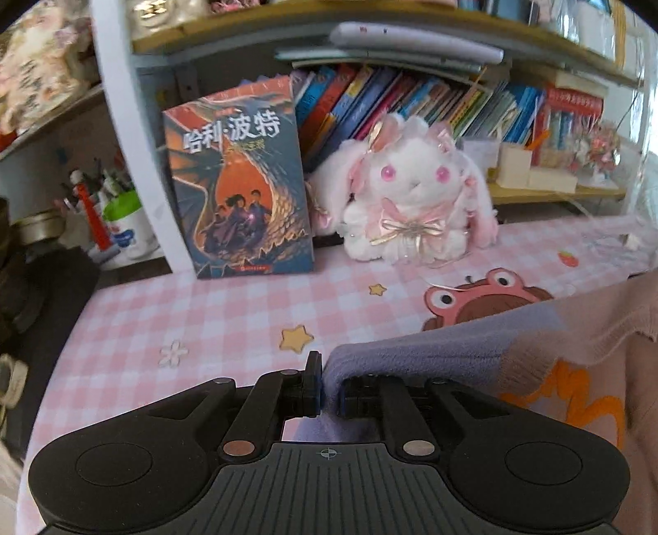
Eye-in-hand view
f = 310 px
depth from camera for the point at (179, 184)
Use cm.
33.5 cm.
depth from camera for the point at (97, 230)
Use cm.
37.6 cm.
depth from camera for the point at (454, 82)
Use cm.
38.3 cm.
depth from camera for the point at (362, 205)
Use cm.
35.2 cm.
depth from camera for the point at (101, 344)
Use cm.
31.8 cm.
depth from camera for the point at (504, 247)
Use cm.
38.9 cm.
